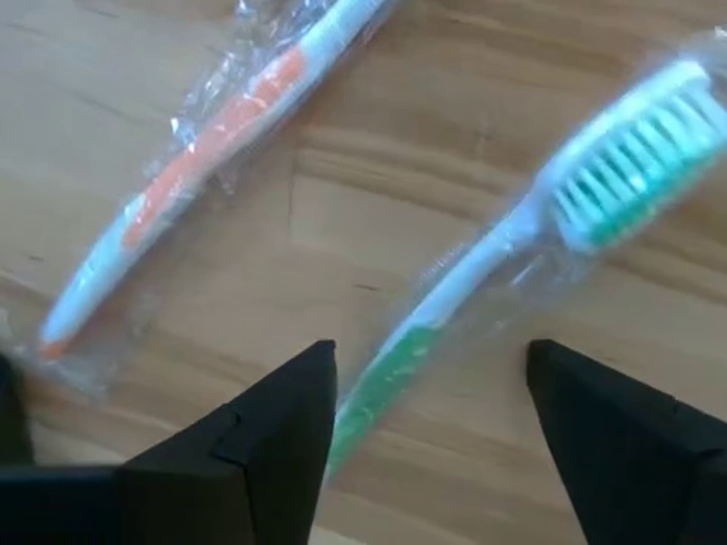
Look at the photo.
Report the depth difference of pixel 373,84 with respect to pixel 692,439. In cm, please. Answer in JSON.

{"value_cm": 2.5}

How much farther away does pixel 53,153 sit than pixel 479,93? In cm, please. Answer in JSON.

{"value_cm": 2.2}

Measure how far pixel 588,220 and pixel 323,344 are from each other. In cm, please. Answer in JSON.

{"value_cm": 5.6}

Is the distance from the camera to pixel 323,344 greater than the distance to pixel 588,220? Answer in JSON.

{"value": true}

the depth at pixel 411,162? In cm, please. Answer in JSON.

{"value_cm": 8.7}

